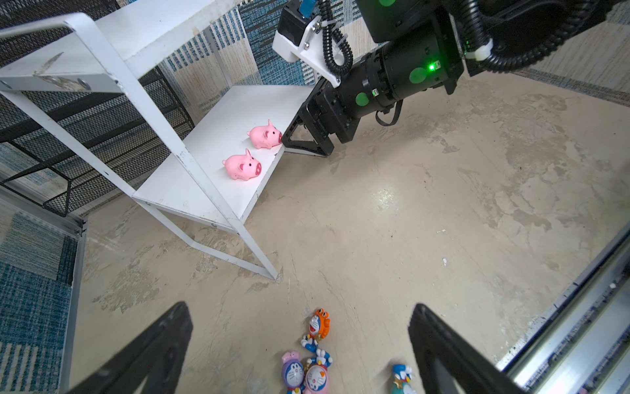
[request] Tell me how the hand must move, in its own frame, to be at the orange-hooded figurine at x=318, y=324. (Unit: cm)
[reply] 2.5 centimeters to the right, 20.3 centimeters down, 13.3 centimeters forward
